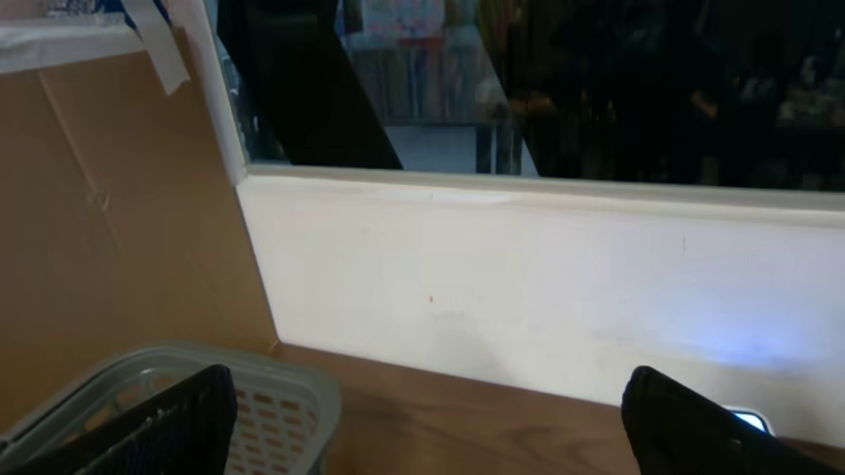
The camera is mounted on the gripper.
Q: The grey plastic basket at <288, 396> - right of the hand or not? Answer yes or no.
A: No.
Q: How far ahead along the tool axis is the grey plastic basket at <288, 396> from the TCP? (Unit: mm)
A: 262 mm.
